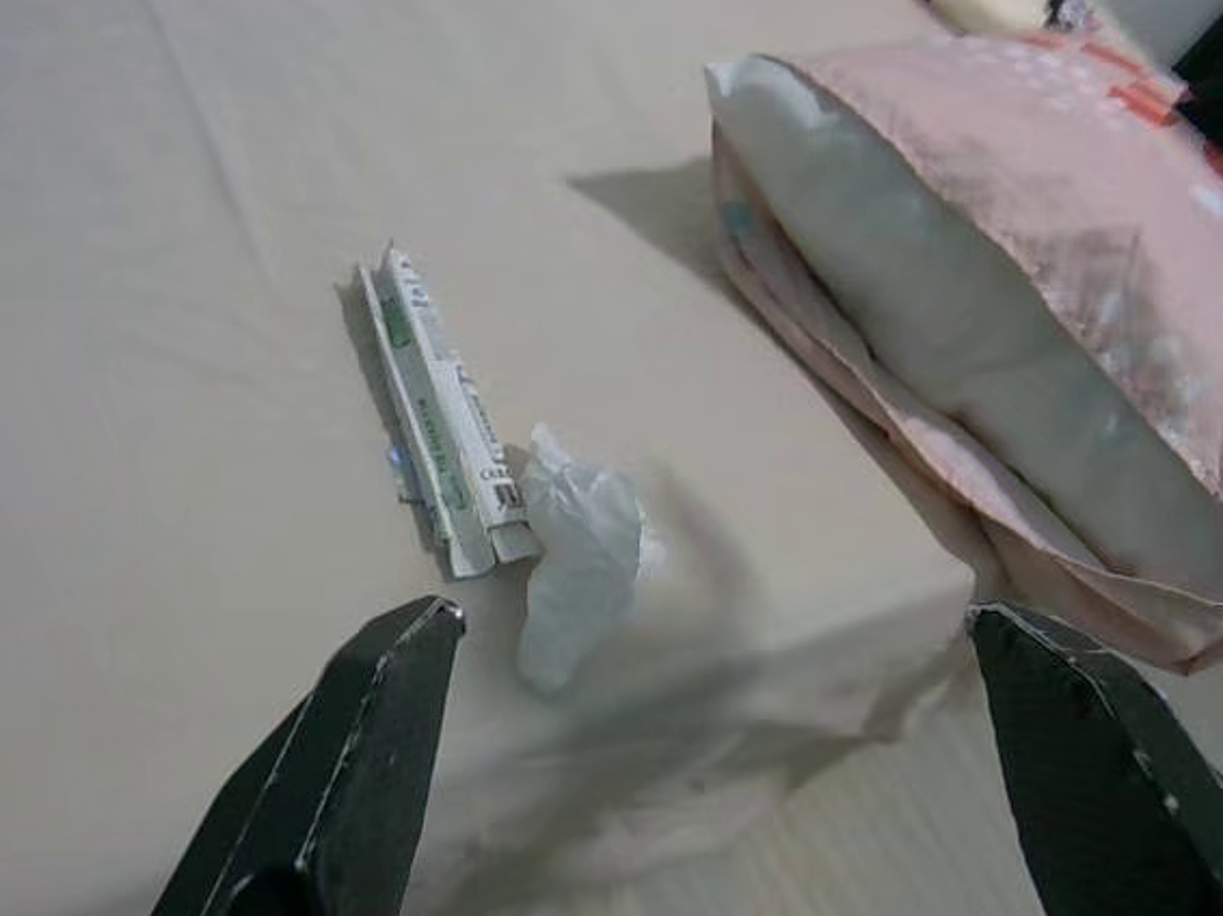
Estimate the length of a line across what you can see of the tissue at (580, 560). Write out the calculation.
True span ≈ 4.0 cm
Opposite edges: (540, 560), (643, 561)
Apparent span = √((643 − 540)² + (561 − 560)²) = 103 px
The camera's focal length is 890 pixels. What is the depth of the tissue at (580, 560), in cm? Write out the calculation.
Distance = focal length × true span / apparent span = 890 × 4.0 / 103 = 34.6 cm
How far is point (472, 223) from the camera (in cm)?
44.3
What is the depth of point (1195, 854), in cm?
6.9
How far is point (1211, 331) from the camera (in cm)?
43.8
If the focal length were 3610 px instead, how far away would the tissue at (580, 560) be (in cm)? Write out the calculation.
Distance = focal length × true span / apparent span = 3610 × 4.0 / 103 = 140.2 cm
